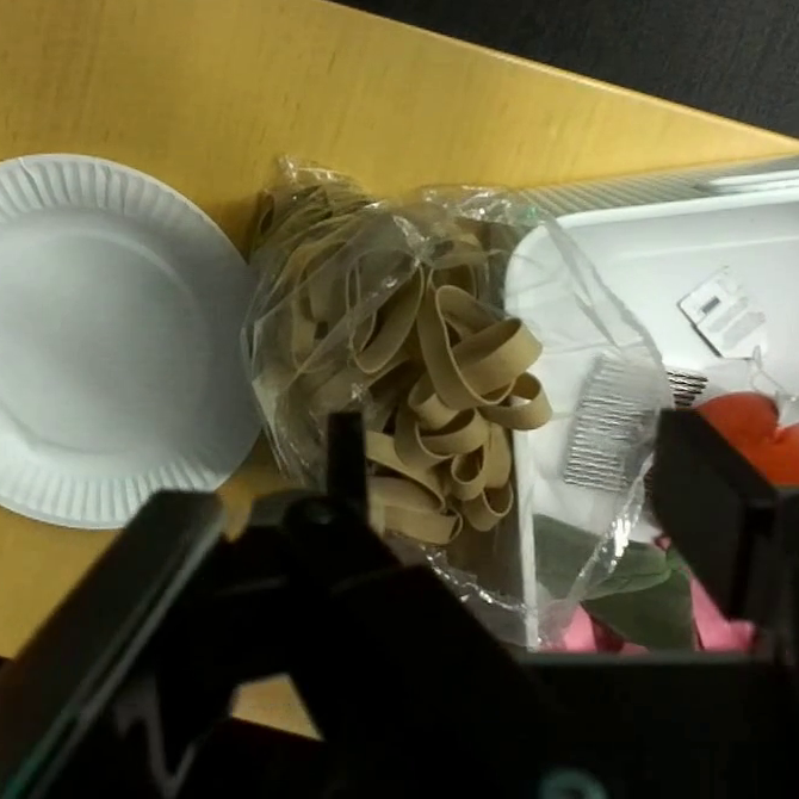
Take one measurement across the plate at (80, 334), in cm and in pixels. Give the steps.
True size ≈ 22.4 cm
Edges: (58, 154), (83, 528)
Size in pixels = √((83 − 58)² + (528 − 154)²) = 375 px
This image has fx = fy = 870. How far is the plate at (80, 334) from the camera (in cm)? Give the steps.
Distance = focal length × true size / size in pixels = 870 × 22.4 / 375 = 52.0 cm
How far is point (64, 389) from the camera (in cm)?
53.0
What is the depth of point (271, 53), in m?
0.47
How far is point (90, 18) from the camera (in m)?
0.47
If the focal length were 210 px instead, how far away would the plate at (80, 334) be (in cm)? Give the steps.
Distance = focal length × true size / size in pixels = 210 × 22.4 / 375 = 12.5 cm
